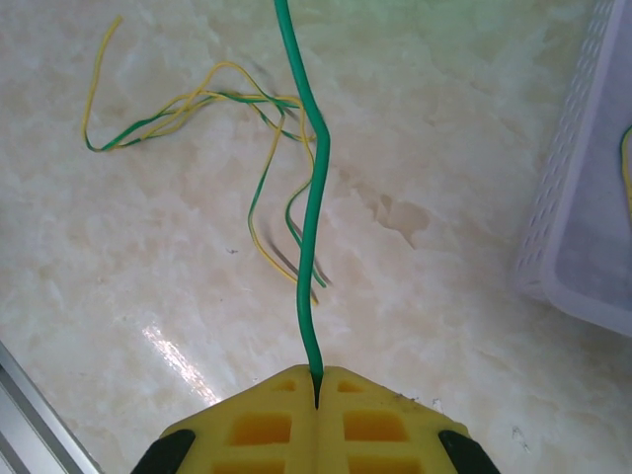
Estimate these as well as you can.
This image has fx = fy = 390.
Q: Please tell me the depth of pixel x=348, y=377 as seen from the camera.
A. 4.9cm
B. 8.4cm
C. 2.9cm
D. 14.2cm
A: B
Q: At what distance from the camera does pixel x=319, y=53 appear?
A. 59.8cm
B. 31.4cm
A: B
Q: What's the 3D distance pixel x=512, y=444 to pixel x=319, y=53?
A. 67.1cm
B. 14.7cm
C. 31.4cm
D. 6.9cm
A: C
Q: For this image, is pixel x=512, y=444 less than 50cm away from the camera?
A. Yes
B. No
A: A
Q: what depth is pixel x=171, y=306 at
A. 128.5cm
B. 28.9cm
C. 13.7cm
D. 61.0cm
A: B
Q: Can you tell how far pixel x=14, y=106 is from the camera?
A. 34.4cm
B. 116.9cm
C. 63.4cm
A: A
Q: What is the depth value of pixel x=564, y=398?
A. 73.7cm
B. 24.4cm
C. 35.3cm
D. 51.0cm
A: B
